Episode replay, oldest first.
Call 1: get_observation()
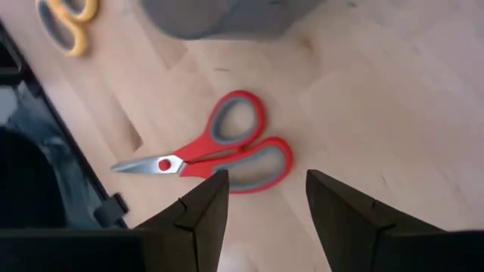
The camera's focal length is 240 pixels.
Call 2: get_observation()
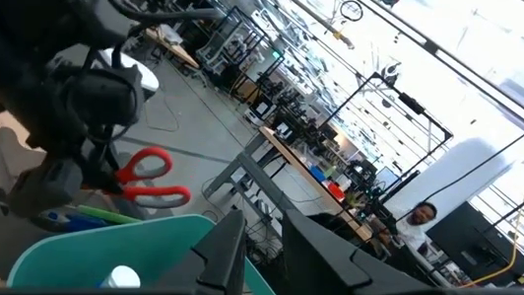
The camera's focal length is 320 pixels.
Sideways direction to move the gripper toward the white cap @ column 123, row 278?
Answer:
left
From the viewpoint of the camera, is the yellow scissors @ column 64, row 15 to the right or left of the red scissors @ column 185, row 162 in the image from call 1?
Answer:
left
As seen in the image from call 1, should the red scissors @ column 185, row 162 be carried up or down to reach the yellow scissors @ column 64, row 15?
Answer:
up
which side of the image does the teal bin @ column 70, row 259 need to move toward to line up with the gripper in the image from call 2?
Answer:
right
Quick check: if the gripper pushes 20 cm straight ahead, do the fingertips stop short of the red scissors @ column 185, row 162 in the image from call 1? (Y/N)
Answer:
N
